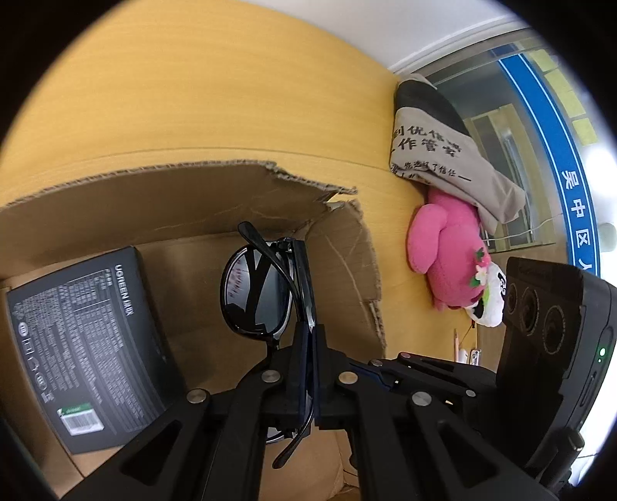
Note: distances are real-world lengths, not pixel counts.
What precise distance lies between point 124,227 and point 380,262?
26.9cm

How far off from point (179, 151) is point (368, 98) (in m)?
0.37

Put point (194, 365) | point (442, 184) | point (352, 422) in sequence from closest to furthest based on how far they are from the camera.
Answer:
point (352, 422), point (194, 365), point (442, 184)

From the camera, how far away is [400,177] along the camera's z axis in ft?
1.18

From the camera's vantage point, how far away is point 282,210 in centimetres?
15.7

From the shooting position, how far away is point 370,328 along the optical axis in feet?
0.52

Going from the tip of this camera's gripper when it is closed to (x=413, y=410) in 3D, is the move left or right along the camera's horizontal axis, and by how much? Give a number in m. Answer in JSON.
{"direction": "right", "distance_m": 0.033}

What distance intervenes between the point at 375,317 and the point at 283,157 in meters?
0.17

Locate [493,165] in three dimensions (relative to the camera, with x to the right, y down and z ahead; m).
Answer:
(0.505, -0.277, 0.464)

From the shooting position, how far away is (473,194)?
0.31 metres

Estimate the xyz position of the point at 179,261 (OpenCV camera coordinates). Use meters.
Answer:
(-0.089, -0.003, 0.144)

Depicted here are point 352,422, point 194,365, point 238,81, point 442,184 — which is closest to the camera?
point 352,422

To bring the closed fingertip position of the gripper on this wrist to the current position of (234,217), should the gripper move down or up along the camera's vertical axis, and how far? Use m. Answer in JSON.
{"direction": "up", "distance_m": 0.066}

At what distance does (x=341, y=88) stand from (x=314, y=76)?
58 millimetres

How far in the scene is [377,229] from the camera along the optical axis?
29.5 cm

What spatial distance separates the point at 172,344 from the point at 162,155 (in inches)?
5.65

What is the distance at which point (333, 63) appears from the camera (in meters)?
0.31

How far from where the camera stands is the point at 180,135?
15.5 cm

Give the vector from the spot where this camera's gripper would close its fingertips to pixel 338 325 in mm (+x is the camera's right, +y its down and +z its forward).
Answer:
(22, 11, 47)

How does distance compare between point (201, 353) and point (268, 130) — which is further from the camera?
point (268, 130)

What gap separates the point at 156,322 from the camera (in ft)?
0.32

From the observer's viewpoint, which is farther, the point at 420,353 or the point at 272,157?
the point at 420,353

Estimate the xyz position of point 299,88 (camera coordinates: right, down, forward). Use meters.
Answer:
(-0.014, -0.232, 0.246)

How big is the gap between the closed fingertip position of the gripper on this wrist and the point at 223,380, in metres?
0.08

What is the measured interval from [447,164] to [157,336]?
0.40m

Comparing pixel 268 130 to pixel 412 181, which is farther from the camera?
pixel 412 181

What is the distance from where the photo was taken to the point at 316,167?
245 mm
